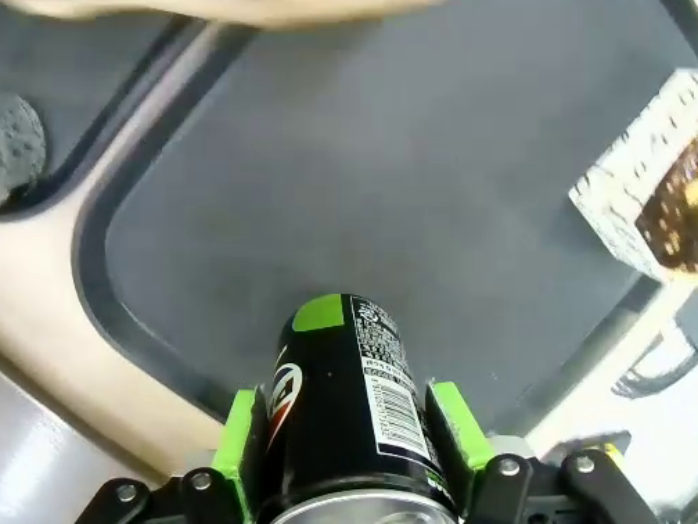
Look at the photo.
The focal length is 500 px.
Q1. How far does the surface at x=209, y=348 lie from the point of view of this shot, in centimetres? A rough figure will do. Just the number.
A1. 24

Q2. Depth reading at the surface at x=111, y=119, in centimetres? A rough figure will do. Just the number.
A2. 20

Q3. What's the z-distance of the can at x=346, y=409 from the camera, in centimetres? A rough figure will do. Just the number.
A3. 12

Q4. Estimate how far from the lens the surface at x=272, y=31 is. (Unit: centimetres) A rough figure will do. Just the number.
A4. 20

